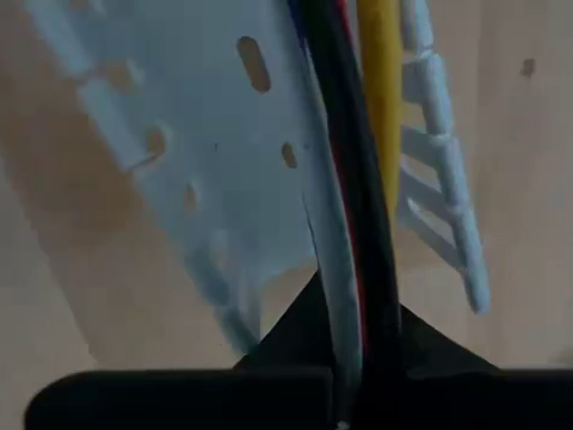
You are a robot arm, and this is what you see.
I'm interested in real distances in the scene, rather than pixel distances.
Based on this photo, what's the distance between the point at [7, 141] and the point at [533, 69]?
approximately 15.2 cm
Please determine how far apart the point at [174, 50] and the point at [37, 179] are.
approximately 5.2 cm
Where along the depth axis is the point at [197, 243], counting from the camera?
approximately 12.2 cm
